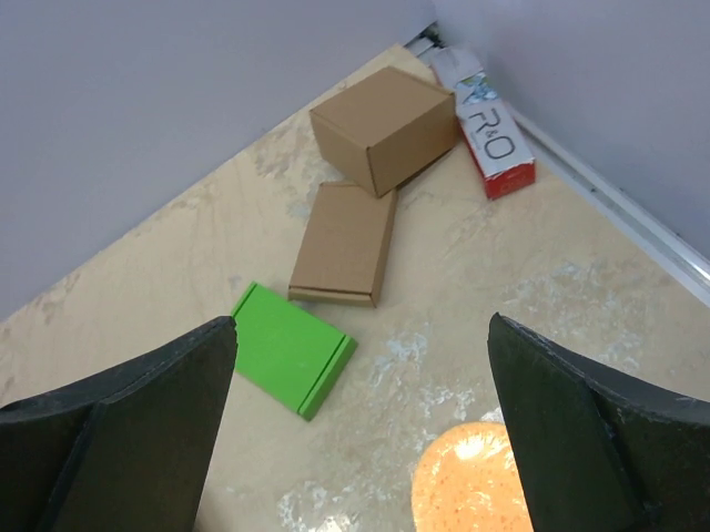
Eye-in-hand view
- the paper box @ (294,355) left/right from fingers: 6.3 cm left
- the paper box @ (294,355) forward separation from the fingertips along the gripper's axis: 11.7 cm
